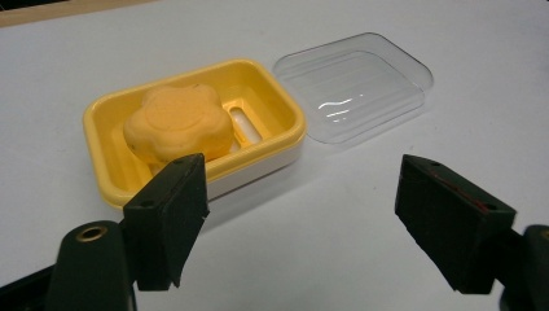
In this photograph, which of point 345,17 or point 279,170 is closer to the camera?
point 279,170

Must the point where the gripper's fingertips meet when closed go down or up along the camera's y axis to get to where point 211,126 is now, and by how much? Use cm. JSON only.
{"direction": "up", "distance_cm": 2.5}

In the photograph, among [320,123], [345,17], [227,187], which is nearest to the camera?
[227,187]

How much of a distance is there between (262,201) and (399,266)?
3.61 inches

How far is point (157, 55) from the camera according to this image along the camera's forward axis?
10.99 inches

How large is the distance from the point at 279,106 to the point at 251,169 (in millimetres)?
55

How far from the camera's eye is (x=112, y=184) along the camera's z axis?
148 millimetres

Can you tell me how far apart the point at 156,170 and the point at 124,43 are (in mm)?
183

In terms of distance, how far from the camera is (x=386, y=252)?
17.0 centimetres

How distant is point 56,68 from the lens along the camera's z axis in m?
0.259

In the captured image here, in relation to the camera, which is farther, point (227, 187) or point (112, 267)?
point (227, 187)

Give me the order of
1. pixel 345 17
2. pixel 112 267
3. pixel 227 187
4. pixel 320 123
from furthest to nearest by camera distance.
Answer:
1. pixel 345 17
2. pixel 320 123
3. pixel 227 187
4. pixel 112 267

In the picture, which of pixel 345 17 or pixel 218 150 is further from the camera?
pixel 345 17

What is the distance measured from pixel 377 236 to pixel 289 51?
206mm

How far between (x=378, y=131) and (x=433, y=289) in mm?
120

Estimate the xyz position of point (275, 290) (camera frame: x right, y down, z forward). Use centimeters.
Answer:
(0.0, 7.4, 15.4)

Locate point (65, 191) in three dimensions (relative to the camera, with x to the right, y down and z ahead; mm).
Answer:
(-138, 23, 183)

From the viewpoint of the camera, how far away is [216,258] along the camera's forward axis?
16.3 centimetres

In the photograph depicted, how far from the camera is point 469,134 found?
23.5cm

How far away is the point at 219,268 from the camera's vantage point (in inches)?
6.27

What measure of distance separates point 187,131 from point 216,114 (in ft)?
0.070

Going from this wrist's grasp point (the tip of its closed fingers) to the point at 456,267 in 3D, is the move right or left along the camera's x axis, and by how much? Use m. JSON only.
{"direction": "right", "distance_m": 0.036}

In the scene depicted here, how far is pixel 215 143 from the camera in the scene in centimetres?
17.0

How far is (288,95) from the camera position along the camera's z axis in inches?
7.77

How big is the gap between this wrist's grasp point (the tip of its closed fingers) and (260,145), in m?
0.059

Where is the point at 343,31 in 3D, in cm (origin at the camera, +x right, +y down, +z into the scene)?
(8.0, -14.4, 32.6)

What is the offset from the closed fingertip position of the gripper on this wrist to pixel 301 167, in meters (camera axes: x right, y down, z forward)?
(0.010, 0.001, 0.091)
